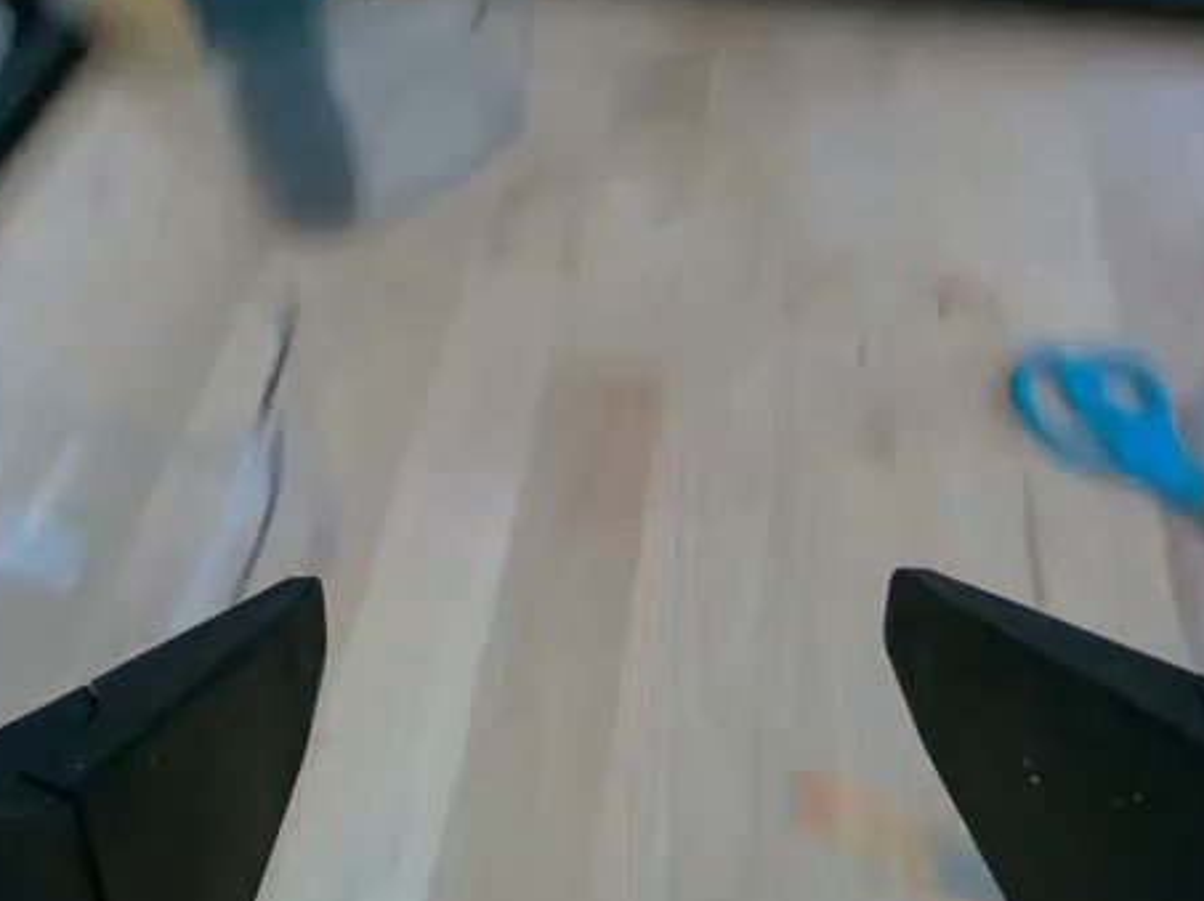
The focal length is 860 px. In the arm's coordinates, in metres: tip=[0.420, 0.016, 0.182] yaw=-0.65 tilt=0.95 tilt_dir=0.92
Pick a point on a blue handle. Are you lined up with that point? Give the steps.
Blue handle: pixel (1117, 437)
Spot straight below the gripper: (558, 858)
Offset right in the picture ≈ 0.217 m
Offset up in the picture ≈ 0.144 m
Picture right, in the arm's axes = (cos(yaw), sin(yaw)) = (cos(-0.65), sin(-0.65)) = (0.796, -0.605)
Picture up, in the arm's axes = (-sin(yaw), cos(yaw)) = (0.605, 0.796)
Move = offset right × picture right + offset up × picture up = 0.217 × (0.796, -0.605) + 0.144 × (0.605, 0.796) = (0.260, -0.017) m
Target = tip + move = (0.420, 0.016) + (0.260, -0.017) = (0.680, -0.001) m
Length of the move = √(0.260² + (-0.017)²) = 0.261 m
Lined up (within 0.02 m)? 0.261 ≥ 0.02, so no
